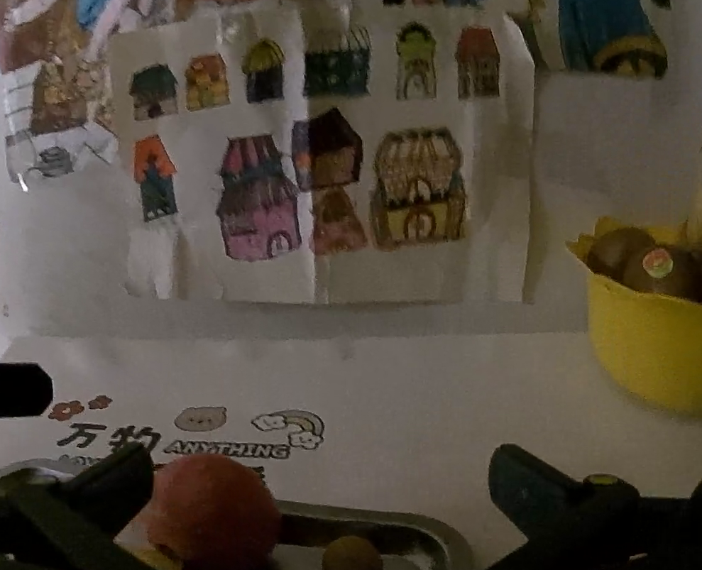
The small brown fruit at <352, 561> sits 20.8 centimetres from the camera.
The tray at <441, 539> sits 22.4 centimetres from the camera.
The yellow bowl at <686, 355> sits 28.0 centimetres from the camera.
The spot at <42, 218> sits 48.3 centimetres from the camera.
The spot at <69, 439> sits 33.9 centimetres from the camera.
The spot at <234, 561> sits 19.3 centimetres from the camera.
